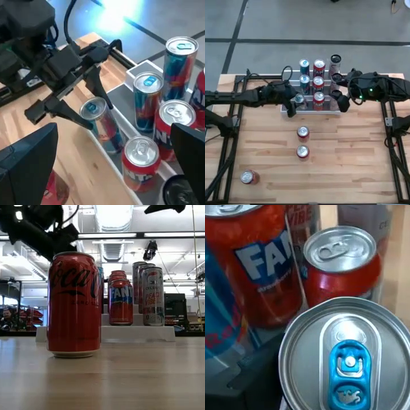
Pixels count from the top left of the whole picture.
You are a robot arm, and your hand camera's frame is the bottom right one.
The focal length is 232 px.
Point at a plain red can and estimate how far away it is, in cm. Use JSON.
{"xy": [341, 263], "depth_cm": 16.0}
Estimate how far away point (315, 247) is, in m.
0.173
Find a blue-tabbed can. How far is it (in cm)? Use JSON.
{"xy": [350, 362], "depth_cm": 7.9}
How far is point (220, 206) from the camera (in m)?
0.148
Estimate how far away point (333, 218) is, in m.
0.483
